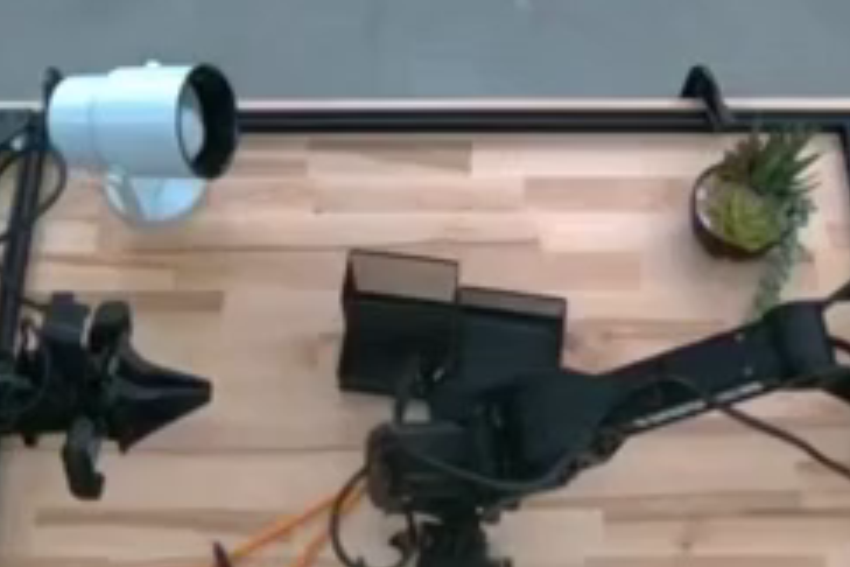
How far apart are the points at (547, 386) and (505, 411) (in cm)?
3.6
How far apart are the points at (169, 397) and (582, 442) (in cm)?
32.7
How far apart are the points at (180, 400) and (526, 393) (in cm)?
27.8
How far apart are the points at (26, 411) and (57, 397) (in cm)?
2.9
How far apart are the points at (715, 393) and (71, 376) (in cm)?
46.5
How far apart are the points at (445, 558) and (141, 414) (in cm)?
26.5
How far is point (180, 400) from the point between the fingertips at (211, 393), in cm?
2.7
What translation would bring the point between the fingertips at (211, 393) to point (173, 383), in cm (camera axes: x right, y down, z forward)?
-3.0, -0.9, -0.4
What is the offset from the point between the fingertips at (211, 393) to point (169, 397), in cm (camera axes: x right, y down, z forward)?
-2.9, 0.1, -2.1
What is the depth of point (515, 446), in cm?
76.6
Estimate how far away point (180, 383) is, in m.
0.883
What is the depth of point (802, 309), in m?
0.692
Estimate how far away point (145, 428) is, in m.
0.871
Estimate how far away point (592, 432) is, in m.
0.742
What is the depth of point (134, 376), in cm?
88.1
